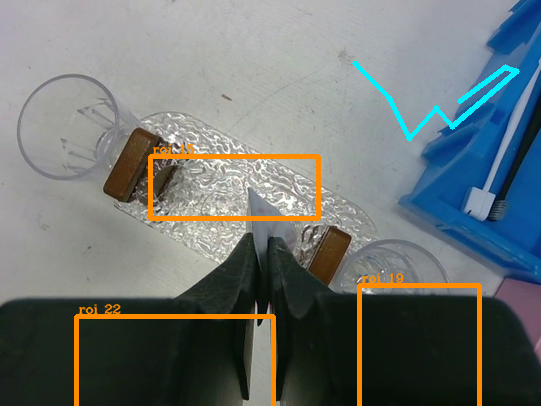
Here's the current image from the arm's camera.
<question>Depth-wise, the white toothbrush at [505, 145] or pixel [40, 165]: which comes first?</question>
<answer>pixel [40, 165]</answer>
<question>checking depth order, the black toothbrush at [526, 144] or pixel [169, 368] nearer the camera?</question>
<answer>pixel [169, 368]</answer>
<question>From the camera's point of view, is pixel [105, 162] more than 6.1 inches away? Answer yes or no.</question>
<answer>yes</answer>
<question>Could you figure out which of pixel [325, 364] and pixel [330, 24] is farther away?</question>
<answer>pixel [330, 24]</answer>
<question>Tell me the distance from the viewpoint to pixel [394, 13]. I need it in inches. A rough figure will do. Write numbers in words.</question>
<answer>fourteen inches</answer>
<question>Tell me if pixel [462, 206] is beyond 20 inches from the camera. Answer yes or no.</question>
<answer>no</answer>
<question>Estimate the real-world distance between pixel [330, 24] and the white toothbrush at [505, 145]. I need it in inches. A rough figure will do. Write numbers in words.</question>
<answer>eight inches</answer>
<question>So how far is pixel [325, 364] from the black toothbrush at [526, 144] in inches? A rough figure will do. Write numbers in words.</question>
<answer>fifteen inches</answer>
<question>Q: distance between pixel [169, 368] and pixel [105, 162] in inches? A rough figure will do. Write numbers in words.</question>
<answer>ten inches</answer>
